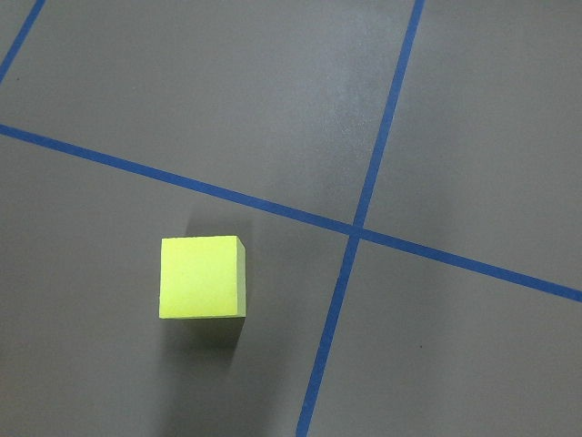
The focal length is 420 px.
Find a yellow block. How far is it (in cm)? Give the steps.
Location: (203, 268)
Opposite edges: (202, 237), (202, 317)
Size in pixels = 317 - 237 = 80 px
Actual size: about 6.2 cm
Distance from the camera = focal length * actual size / size in pixels = 420 * 6.2 / 80 = 32.5 cm
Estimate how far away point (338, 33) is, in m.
0.45
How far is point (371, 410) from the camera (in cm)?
35.6
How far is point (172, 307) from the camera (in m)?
0.32
